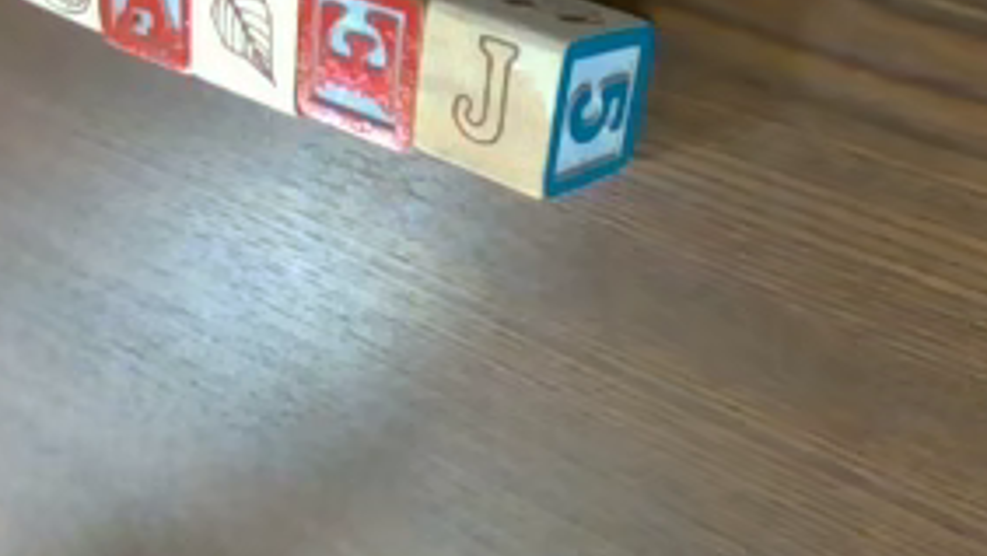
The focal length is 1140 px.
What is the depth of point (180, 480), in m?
0.345
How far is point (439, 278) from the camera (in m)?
0.263
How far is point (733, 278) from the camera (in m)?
0.221
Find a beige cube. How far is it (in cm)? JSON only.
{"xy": [537, 57], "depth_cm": 19.3}
